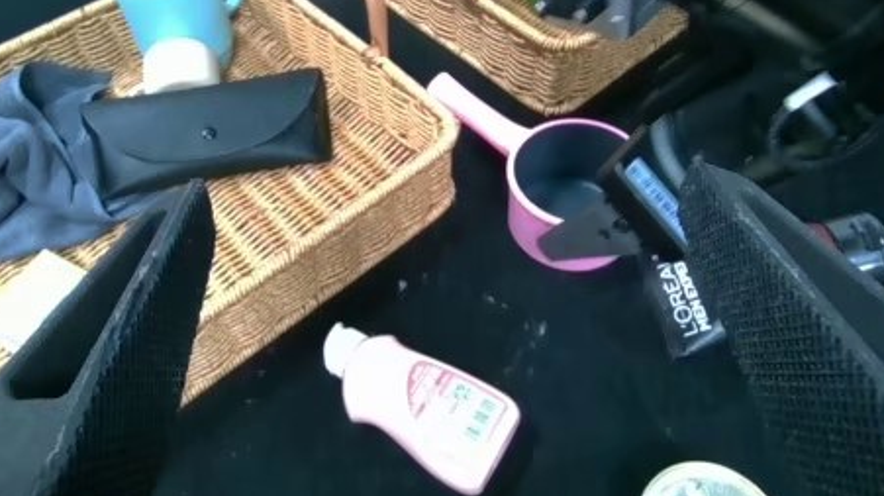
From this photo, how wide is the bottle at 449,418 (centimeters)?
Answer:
It measures about 4.6 cm.
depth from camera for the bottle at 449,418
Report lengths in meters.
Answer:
About 0.325 m from the camera.
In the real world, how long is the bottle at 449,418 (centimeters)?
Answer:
11.0 cm end to end.
